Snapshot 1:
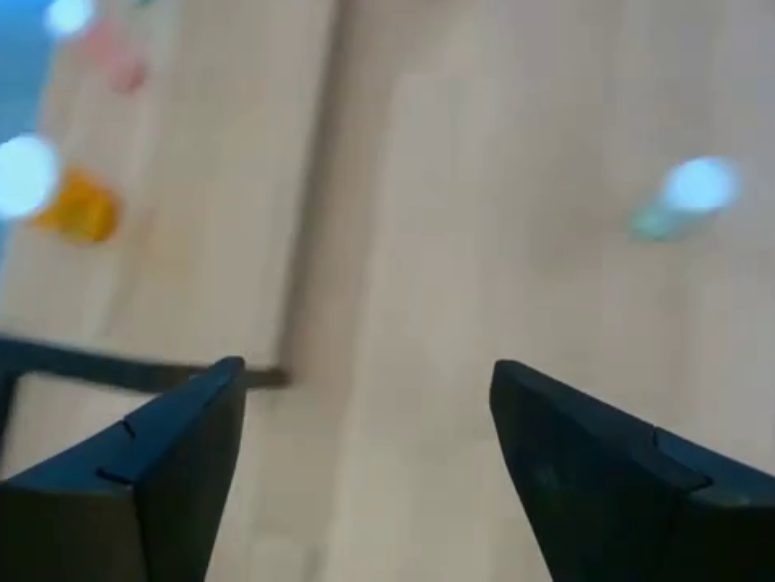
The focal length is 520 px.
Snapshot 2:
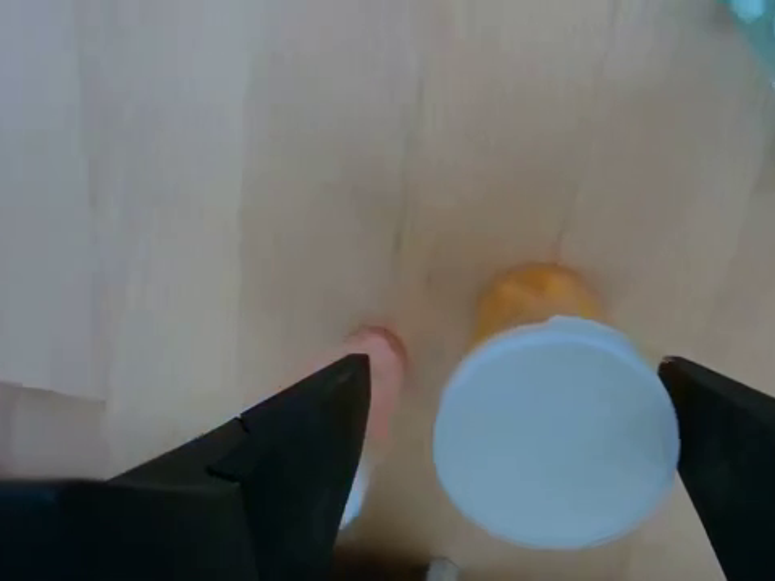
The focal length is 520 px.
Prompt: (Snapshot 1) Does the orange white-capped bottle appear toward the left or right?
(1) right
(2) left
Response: (2)

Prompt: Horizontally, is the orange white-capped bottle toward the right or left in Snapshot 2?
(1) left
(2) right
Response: (2)

